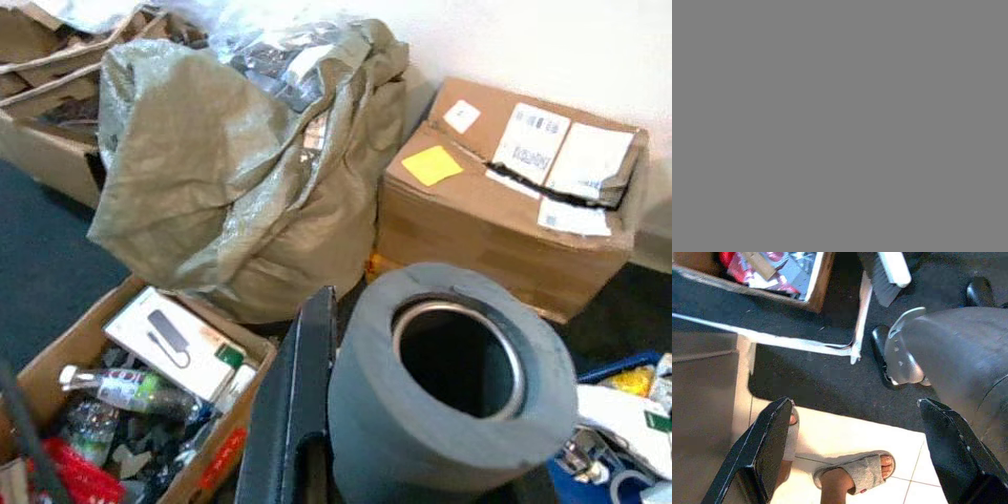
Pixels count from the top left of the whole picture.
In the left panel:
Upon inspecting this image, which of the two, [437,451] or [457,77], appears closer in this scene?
[437,451]

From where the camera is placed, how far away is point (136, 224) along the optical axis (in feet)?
1.957

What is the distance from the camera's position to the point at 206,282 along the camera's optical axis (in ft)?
2.031

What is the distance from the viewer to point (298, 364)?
73mm

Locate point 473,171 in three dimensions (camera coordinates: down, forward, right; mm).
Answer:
(-127, 724, 236)

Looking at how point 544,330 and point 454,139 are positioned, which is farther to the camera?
point 454,139

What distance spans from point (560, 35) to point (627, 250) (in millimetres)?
368

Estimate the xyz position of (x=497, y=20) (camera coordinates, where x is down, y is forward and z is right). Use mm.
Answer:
(-386, 720, 277)

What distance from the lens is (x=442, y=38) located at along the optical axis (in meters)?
0.783

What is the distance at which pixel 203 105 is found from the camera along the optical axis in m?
0.614

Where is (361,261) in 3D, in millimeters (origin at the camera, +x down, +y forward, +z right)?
(32, 824, 48)

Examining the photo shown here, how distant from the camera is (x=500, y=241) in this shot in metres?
0.668

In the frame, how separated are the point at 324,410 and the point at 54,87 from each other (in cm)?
94.3

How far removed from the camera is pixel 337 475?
64mm

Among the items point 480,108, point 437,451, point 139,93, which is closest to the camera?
point 437,451

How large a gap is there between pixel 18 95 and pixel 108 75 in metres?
0.311

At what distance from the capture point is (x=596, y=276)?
644mm

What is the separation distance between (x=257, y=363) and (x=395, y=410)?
28.72 inches

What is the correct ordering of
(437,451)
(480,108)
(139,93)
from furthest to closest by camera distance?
(480,108), (139,93), (437,451)

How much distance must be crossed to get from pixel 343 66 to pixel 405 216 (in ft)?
0.855

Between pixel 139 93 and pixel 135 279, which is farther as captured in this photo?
pixel 135 279

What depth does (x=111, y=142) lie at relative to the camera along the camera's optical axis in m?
0.698

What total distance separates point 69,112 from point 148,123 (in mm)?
441
